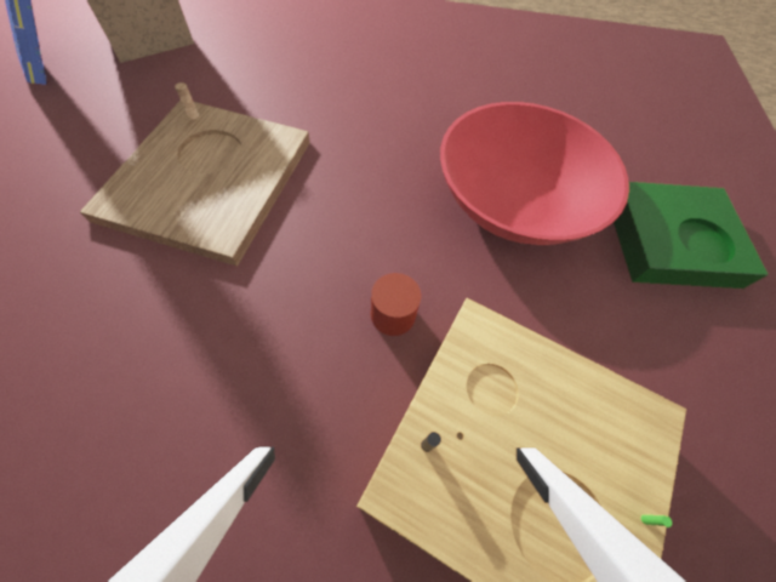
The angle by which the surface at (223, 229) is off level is 0°.
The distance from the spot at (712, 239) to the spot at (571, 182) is 11.6 cm.
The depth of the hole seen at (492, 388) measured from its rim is 0.3 cm.
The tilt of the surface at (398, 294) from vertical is 90°.
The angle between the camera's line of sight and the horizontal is 61°.
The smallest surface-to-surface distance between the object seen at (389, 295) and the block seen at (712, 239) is 17.5 cm.
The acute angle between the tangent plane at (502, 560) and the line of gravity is 90°.
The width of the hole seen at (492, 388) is 3.0 cm.
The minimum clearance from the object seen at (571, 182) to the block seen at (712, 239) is 2.0 cm.
